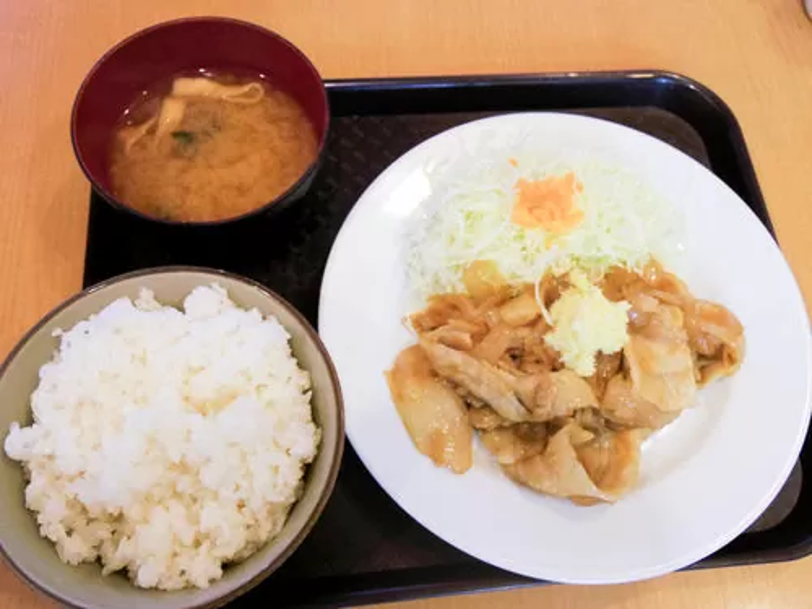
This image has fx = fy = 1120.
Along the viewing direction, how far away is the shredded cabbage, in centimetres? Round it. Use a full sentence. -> Along the camera's viewing axis, the shredded cabbage is 55 centimeters out.
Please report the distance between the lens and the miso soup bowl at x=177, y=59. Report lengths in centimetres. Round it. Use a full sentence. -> In this image, the depth of the miso soup bowl at x=177, y=59 is roughly 53 centimeters.
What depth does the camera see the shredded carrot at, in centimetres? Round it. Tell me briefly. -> The scene depth at the shredded carrot is 55 centimeters.
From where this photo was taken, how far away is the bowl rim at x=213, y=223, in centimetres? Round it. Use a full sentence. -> From the viewpoint of this photo, the bowl rim at x=213, y=223 is 47 centimeters away.
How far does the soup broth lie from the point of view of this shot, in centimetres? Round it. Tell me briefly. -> The depth of the soup broth is 51 centimeters.
